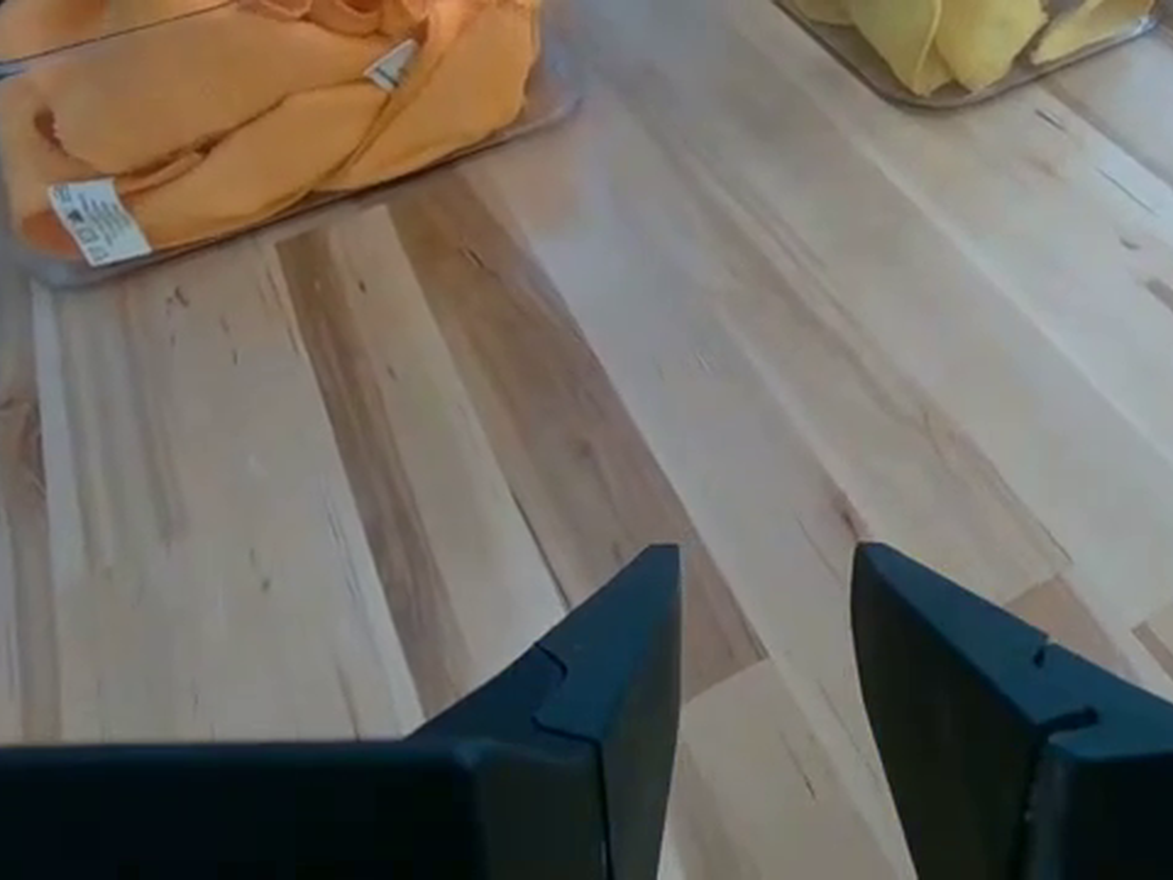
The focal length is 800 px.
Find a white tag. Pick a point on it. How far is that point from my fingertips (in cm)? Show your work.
Where the fingertips would meet: at (781, 577), depth ≈ 10.9 cm
White tag: at (86, 204), depth ≈ 27.3 cm
Forward = object depth − fingertip depth = 27.3 − 10.9 = 16.4 cm
Right of the fingertips ≈ -22.6 cm
Down from the fingertips ≈ -10.2 cm
Distance = √(forward² + right² + down²) = √(16.4² + (-22.6)² + (-10.2)²) = 29.7 cm
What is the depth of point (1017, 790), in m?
0.062
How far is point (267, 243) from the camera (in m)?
0.309
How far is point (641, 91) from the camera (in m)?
0.348
